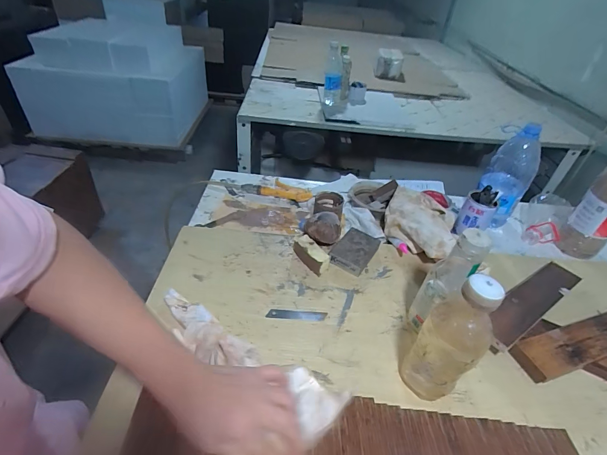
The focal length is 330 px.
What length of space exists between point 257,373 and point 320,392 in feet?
0.281

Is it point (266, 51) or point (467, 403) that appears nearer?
point (467, 403)

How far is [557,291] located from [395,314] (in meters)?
0.322

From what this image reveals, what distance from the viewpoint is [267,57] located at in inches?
78.92

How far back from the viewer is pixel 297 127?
1.203 m

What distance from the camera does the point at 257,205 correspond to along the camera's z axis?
0.812 metres

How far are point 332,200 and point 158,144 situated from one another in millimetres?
2194

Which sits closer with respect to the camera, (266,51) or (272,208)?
(272,208)

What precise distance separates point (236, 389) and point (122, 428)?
18.0 centimetres

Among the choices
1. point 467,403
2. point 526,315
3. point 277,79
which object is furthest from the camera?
point 277,79

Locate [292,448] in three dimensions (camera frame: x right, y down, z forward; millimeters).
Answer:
(-12, 234, 352)

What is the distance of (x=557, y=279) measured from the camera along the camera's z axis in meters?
0.654

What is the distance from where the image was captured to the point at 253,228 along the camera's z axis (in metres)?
0.735

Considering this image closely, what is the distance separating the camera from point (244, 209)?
0.794 metres

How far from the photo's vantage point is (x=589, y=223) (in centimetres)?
72.1

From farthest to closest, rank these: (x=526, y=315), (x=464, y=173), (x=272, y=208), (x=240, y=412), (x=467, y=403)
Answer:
(x=464, y=173) → (x=272, y=208) → (x=526, y=315) → (x=467, y=403) → (x=240, y=412)

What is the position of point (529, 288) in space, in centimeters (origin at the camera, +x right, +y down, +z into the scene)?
(42.1, 11.3, 61.8)

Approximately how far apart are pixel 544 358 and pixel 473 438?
0.212 meters

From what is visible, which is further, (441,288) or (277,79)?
(277,79)

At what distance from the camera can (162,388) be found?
33.0 cm

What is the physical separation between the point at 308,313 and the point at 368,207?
340 millimetres

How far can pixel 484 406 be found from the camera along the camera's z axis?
478mm

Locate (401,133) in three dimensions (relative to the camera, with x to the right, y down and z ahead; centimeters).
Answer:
(36.5, -35.0, 123.4)
